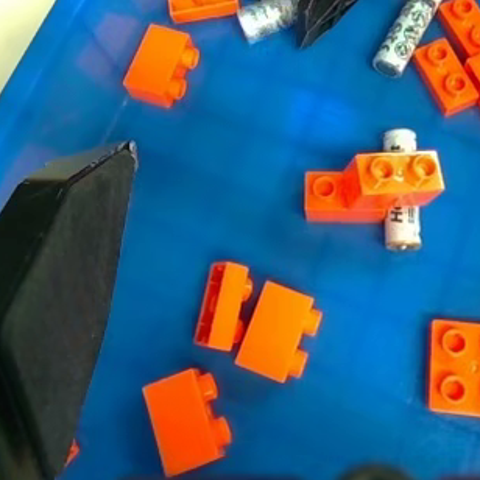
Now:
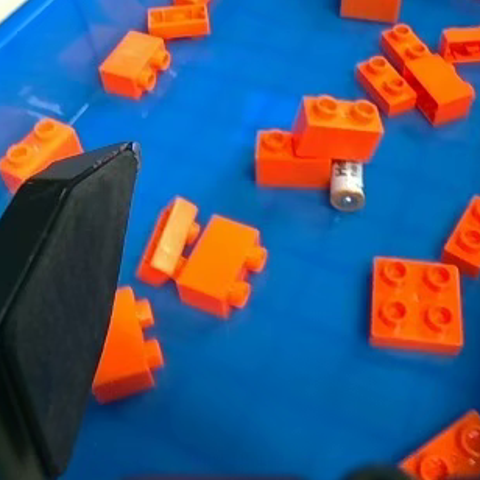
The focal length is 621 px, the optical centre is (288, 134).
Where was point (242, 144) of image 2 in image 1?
[288, 172]
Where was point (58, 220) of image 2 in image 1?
on the gripper
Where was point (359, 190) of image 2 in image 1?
[415, 238]
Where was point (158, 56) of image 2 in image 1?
[185, 57]
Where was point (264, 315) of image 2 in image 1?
[321, 380]
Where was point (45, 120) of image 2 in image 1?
hidden
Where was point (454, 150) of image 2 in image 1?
out of view
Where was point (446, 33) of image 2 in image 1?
out of view
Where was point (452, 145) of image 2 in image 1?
out of view
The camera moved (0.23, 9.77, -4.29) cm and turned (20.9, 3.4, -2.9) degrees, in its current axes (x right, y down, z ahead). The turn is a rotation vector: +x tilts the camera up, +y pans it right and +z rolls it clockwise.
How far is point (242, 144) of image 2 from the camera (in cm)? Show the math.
Match in image 1: (288, 172)
Lens distortion: small
Without the rotation = (288, 172) rotated by (-20.9, -3.4, 2.9) degrees = (241, 415)
Disparity in y = 415 - 144 = 271 px
Pixels from centre = 415 - 134 = 281 px
Depth = (focal length · move down - pixels from centre · move ahead) / disparity = (621 · 9.77 - 281 · (-4.29)) / 271 = (6067.17 - (-1205.49)) / 271 = 7272.66 / 271 = 26.8 cm
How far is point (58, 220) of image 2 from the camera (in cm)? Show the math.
Match in image 1: it moves with the camera, so can't triangulate
Depth ≈ 7.1 cm
